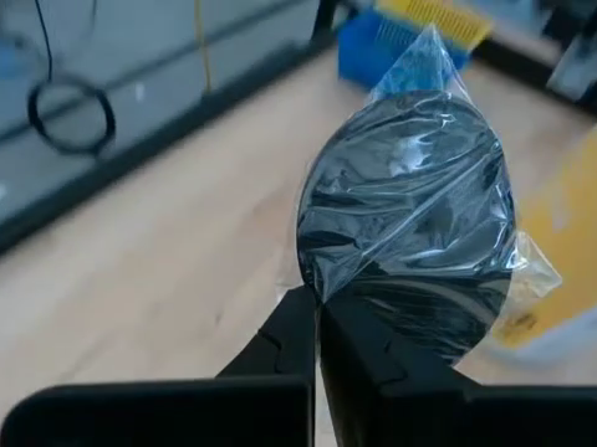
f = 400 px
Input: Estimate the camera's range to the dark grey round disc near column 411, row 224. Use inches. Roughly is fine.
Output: Around 4 inches.
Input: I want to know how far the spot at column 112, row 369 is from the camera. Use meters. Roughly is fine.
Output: The camera is 0.28 meters from the spot at column 112, row 369.
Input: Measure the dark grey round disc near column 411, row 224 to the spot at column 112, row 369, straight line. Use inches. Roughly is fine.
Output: Roughly 10 inches in a straight line.
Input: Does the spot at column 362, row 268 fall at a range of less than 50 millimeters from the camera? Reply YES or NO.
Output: NO
